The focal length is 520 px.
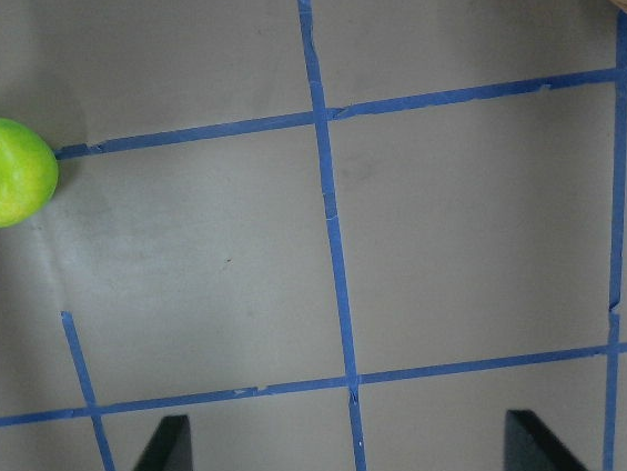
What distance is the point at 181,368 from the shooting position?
47.2cm

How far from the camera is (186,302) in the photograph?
45.3 cm

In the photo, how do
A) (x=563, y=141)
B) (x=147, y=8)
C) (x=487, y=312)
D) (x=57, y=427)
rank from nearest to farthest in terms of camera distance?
(x=147, y=8), (x=563, y=141), (x=487, y=312), (x=57, y=427)

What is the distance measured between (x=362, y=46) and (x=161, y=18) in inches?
6.04

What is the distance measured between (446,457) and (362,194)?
273 mm

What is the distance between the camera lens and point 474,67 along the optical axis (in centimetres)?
40.0

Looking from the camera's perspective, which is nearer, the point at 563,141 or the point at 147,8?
the point at 147,8

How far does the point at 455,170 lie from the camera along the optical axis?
16.62 inches

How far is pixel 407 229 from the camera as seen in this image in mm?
436

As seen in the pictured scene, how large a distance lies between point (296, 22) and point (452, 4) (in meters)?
0.117

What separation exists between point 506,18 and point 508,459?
13.65 inches

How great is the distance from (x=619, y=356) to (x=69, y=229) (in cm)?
50.0

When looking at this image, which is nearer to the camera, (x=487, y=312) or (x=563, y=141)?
(x=563, y=141)

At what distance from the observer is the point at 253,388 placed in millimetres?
478

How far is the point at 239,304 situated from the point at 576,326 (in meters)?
0.301

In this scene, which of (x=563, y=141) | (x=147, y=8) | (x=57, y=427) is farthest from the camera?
(x=57, y=427)

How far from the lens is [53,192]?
398mm

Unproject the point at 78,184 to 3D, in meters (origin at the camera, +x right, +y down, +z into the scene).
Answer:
(-0.194, -0.042, 0.424)

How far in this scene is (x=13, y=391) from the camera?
47.9 centimetres

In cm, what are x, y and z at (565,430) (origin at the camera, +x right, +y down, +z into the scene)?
(24.0, 18.5, 49.2)

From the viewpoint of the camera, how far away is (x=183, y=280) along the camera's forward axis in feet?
1.469

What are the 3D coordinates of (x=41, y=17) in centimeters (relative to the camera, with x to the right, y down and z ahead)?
(-20.6, -16.6, 38.8)

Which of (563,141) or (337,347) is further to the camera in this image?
(337,347)
